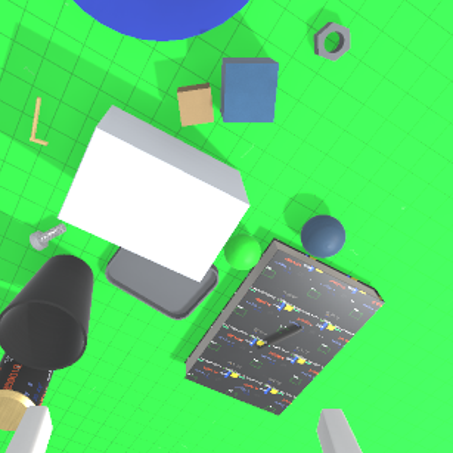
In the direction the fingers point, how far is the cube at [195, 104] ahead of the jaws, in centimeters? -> 29.5 centimeters or so.
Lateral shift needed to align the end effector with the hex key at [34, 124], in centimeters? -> Roughly 13.9 centimeters to the left.
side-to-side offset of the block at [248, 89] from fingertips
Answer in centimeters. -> I'd say 4.9 centimeters to the right.
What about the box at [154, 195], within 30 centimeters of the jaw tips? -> yes
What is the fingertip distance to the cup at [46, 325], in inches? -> Roughly 14.2 inches.
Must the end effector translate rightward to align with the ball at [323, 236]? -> yes
